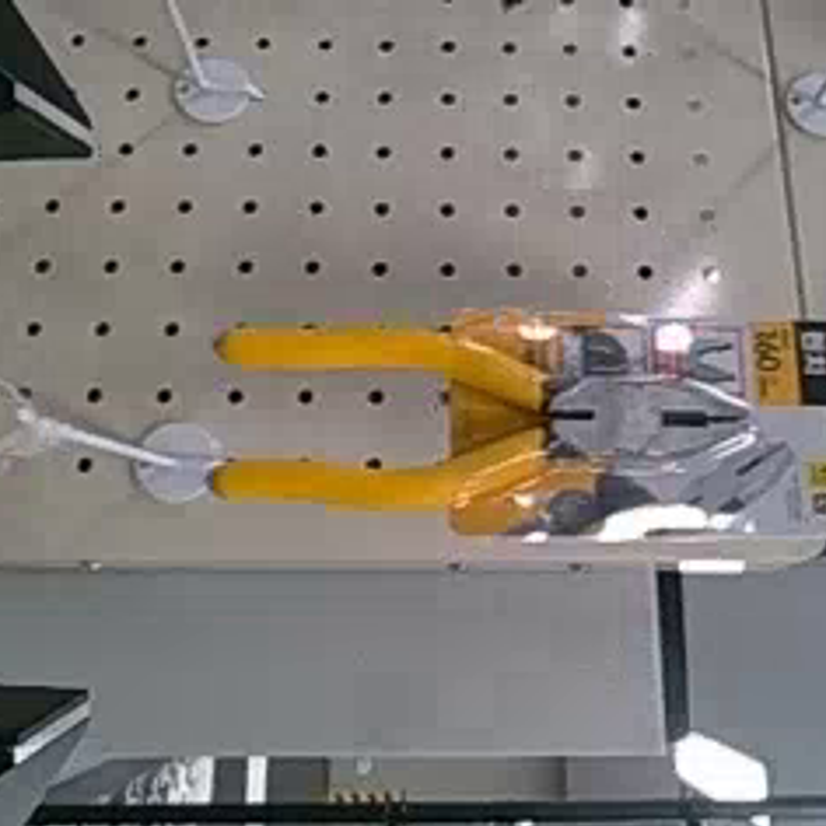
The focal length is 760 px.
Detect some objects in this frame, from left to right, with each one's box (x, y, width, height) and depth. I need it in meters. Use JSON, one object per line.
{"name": "metal pegboard hook", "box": [164, 0, 102, 126], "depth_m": 0.344}
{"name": "yellow handled pliers", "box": [210, 326, 340, 185], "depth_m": 0.220}

